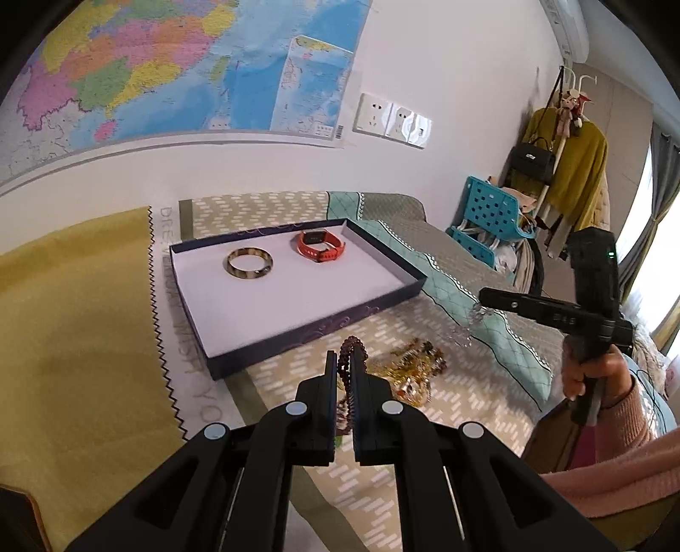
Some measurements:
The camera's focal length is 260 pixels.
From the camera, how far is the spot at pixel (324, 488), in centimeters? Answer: About 15.0cm
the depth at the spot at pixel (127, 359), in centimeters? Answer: About 17.4cm
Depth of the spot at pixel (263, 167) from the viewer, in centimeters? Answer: About 40.9cm
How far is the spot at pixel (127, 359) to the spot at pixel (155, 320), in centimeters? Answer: About 5.6cm
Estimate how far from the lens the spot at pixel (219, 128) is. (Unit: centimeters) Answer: About 31.7cm
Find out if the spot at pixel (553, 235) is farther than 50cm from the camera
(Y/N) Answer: Y
